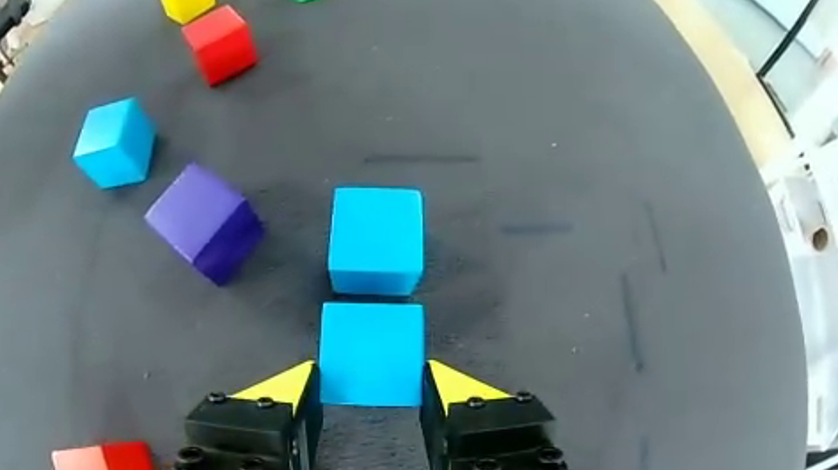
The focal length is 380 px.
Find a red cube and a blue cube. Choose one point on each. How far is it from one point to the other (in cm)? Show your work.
Red cube: at (221, 43), depth ≈ 16.5 cm
Blue cube: at (370, 353), depth ≈ 10.0 cm
Offset across the image ≈ 15.5 cm
Depth offset = 16.5 - 10.0 = 6.5 cm
Total distance = √(offset across the image² + depth offset²) = √(15.5² + 6.5²) = 16.8 cm
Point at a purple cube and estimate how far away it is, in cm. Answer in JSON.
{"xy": [208, 224], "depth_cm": 11.9}
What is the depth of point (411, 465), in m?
0.12
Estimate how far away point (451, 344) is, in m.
0.14
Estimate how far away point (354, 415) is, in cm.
12.4
